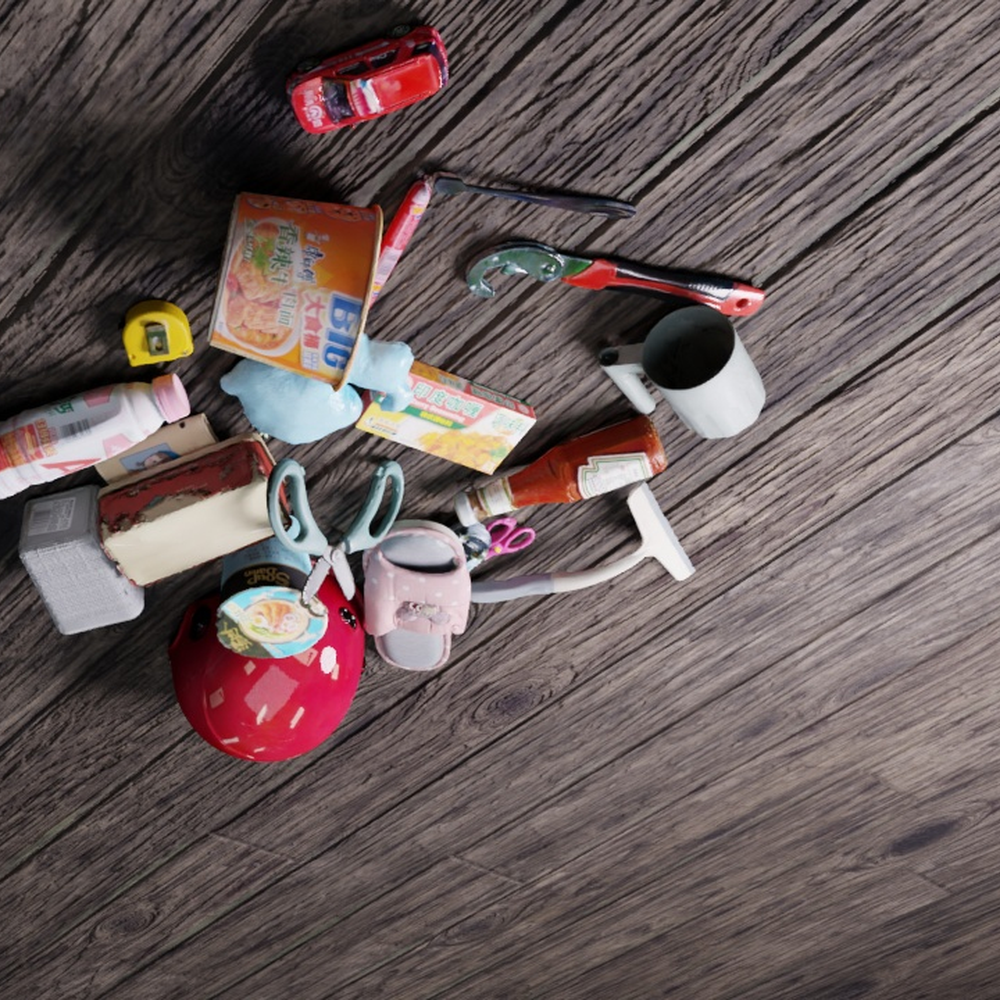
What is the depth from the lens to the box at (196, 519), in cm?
118.2
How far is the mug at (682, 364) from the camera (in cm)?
114.8
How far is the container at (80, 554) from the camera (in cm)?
123.5
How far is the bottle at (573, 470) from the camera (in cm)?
124.0
